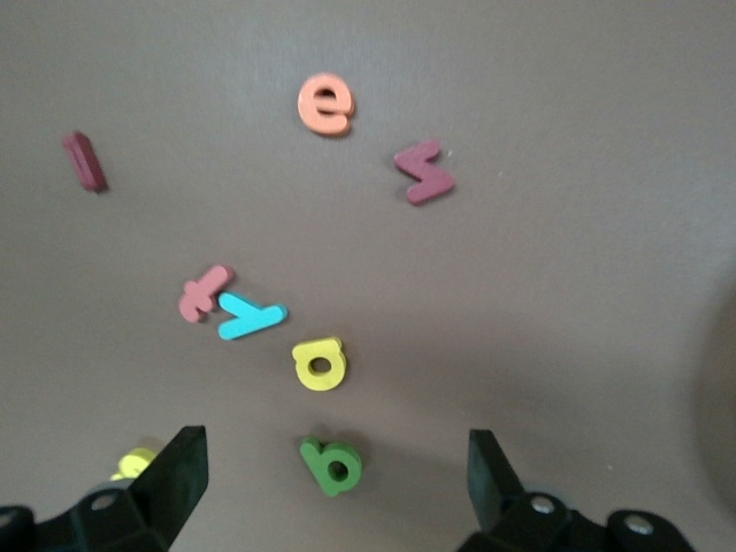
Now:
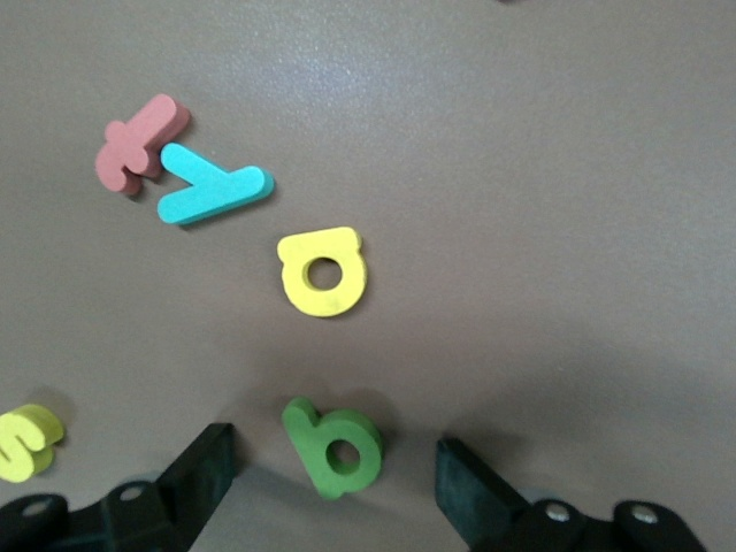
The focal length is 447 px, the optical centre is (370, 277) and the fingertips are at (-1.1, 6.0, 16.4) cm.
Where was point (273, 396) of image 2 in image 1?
[294, 437]
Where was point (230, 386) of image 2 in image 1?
[267, 433]
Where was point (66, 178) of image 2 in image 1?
[161, 314]
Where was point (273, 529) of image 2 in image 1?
[296, 517]
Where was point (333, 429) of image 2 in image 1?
[330, 455]
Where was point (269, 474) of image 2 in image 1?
[293, 484]
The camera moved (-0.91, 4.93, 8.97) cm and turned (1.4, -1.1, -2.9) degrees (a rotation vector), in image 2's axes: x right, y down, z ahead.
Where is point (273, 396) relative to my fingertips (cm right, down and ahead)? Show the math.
Match in image 1: (294, 437)
Lens distortion: small
With the camera's turn undone = (294, 437) rotated by (-1.4, 1.1, 2.9) degrees = (294, 445)
Shift in y = 445 - 396 = 49 px
Pixels from centre = 445 - 277 = 168 px
Depth = (focal length * move down - pixels from centre * move ahead) / shift = (447 * 4.93 - 168 * 8.97) / 49 = (2203.71 - 1506.96) / 49 = 696.75 / 49 = 14.2 cm
Right of the camera = (x - centre x) * depth / focal length = (273 - 370) * 14.2 / 447 = -3.1 cm
Down from the camera = (y - centre y) * depth / focal length = (396 - 277) * 14.2 / 447 = 3.8 cm
Offset = (right, down, depth) - fingertips = (-3.1, 3.8, 14.2) - (-1.1, 6.0, 16.4) = (-2.0, -2.2, -2.2) cm
Between the fingers? no
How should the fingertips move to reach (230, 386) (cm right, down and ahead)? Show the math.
Match in image 1: (267, 433)
Lens distortion: small
With the camera's turn undone = (267, 433) rotated by (-1.4, 1.1, 2.9) degrees = (267, 439)
Shift in y = 439 - 386 = 53 px
Pixels from centre = 439 - 277 = 162 px
Depth = (focal length * move down - pixels from centre * move ahead) / shift = (447 * 4.93 - 162 * 8.97) / 53 = (2203.71 - 1453.14) / 53 = 750.57 / 53 = 14.2 cm
Right of the camera = (x - centre x) * depth / focal length = (230 - 370) * 14.2 / 447 = -4.4 cm
Down from the camera = (y - centre y) * depth / focal length = (386 - 277) * 14.2 / 447 = 3.5 cm
Offset = (right, down, depth) - fingertips = (-4.4, 3.5, 14.2) - (-1.1, 6.0, 16.4) = (-3.3, -2.5, -2.2) cm
Between the fingers? no
